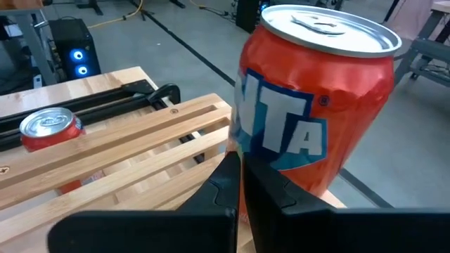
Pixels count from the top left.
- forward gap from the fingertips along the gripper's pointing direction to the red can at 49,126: 6.2 inches
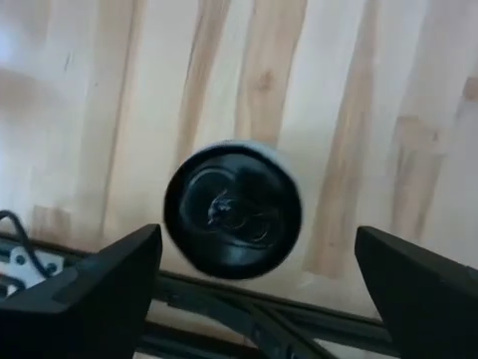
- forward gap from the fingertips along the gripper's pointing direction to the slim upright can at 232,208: 0.3 inches
